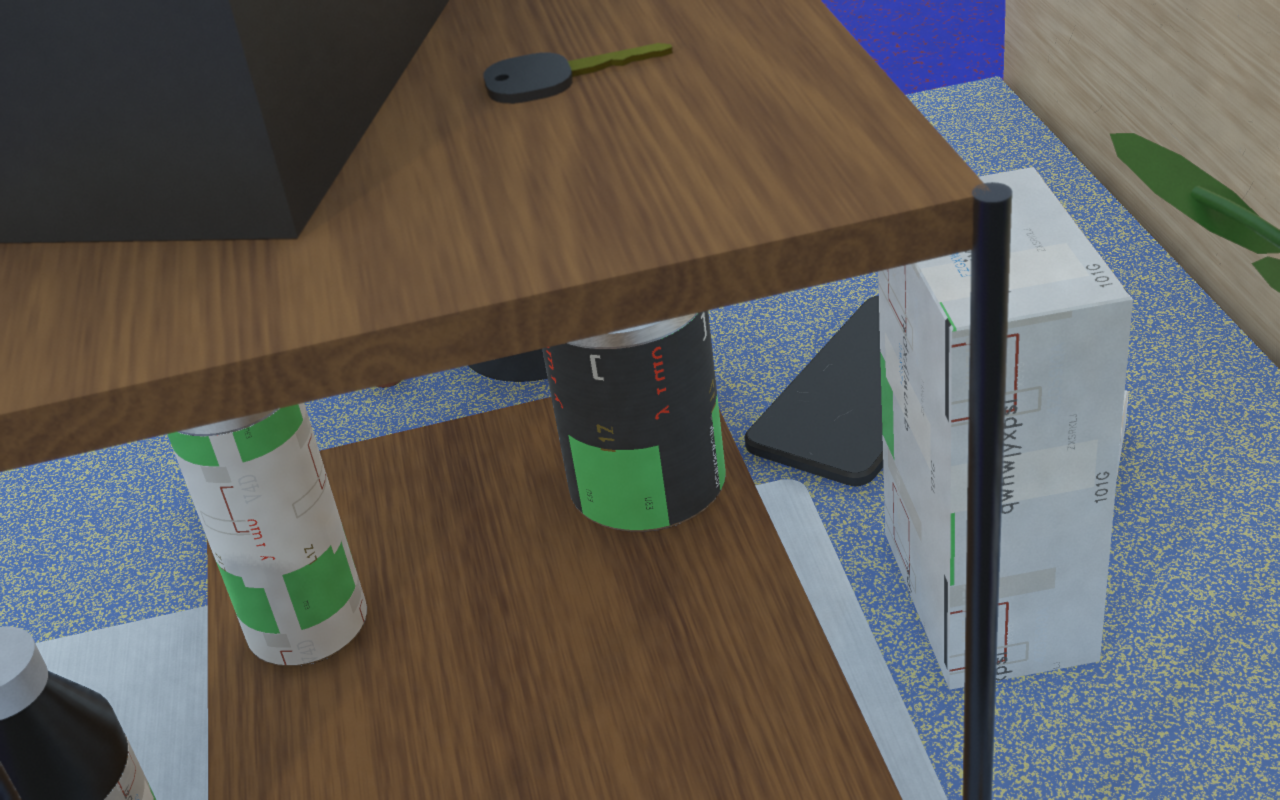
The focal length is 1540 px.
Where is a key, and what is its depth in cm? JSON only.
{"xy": [554, 72], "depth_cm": 40.9}
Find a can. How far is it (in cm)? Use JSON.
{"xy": [639, 423], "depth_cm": 65.5}
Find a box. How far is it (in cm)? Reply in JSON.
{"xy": [1041, 437], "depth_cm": 54.8}
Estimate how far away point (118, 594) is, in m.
0.726
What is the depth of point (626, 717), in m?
0.611
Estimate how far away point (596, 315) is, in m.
0.334
